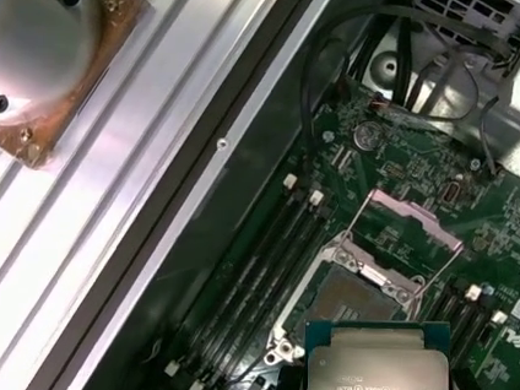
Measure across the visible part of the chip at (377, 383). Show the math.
Actual size ≈ 4.4 cm
Edges: (304, 383), (450, 383)
Apparent size = 450 − 304 = 146 px
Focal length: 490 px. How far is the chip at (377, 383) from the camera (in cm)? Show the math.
Depth = focal length × actual size / apparent size = 490 × 4.4 / 146 = 14.8 cm
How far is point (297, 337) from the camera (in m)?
0.318
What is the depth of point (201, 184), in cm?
18.9
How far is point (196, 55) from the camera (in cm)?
38.0
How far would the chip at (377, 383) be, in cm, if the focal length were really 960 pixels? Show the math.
Depth = focal length × actual size / apparent size = 960 × 4.4 / 146 = 28.9 cm
